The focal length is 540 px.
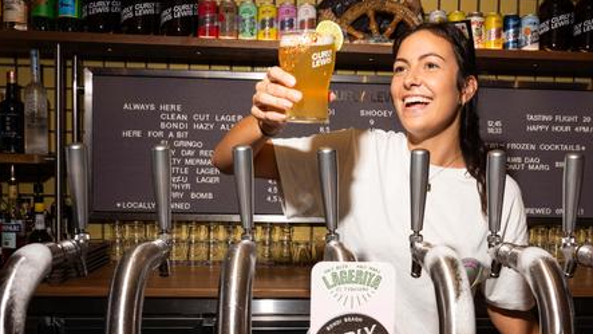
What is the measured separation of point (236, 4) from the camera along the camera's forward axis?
2.22 metres

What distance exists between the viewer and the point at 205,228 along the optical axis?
225 cm

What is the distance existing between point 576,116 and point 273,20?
1370 mm

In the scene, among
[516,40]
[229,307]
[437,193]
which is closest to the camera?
[229,307]

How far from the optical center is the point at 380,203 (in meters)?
1.21

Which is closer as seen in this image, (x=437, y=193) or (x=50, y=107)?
(x=437, y=193)

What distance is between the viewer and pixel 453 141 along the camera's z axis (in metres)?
1.30

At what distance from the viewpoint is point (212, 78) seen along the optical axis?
2.28 meters

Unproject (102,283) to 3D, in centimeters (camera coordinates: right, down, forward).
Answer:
(-66, 40, 193)

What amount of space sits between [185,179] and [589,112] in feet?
5.81

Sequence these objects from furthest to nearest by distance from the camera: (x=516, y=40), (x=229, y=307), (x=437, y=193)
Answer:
(x=516, y=40) → (x=437, y=193) → (x=229, y=307)

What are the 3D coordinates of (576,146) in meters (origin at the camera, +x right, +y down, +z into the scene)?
(1.23, -0.09, 2.30)

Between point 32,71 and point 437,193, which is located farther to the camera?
point 32,71

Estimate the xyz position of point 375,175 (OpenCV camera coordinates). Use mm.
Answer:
(183, 18, 1245)

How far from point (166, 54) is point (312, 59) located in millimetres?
1425

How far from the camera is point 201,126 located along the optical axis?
231 cm

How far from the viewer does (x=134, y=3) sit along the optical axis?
2082 mm

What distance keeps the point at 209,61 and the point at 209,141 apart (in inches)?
13.3

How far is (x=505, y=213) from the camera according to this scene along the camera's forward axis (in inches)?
45.9

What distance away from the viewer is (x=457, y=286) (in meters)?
0.49

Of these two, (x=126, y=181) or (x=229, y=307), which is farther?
(x=126, y=181)

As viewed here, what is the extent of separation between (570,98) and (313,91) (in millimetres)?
1778

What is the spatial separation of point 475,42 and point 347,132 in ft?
3.34
